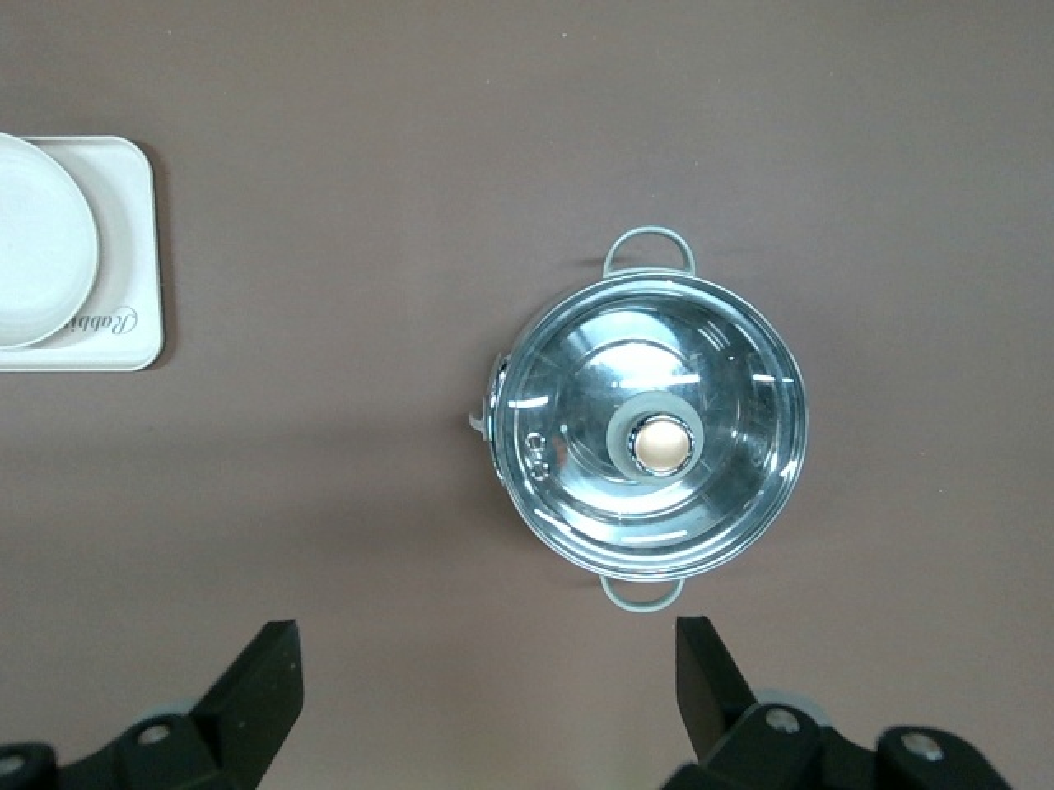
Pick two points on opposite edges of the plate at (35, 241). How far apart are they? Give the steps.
Actual size ≈ 16.9 cm
Opposite edges: (49, 157), (49, 336)
Size in the image = 336 − 157 = 179 px
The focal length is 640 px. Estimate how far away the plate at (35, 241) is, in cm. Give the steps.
Distance = focal length × actual size ÷ size in the image = 640 × 16.9 ÷ 179 = 60.4 cm
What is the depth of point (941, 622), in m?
0.64
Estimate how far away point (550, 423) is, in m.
0.57
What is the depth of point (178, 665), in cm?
66.4
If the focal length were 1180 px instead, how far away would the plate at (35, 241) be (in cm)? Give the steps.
Distance = focal length × actual size ÷ size in the image = 1180 × 16.9 ÷ 179 = 111.4 cm
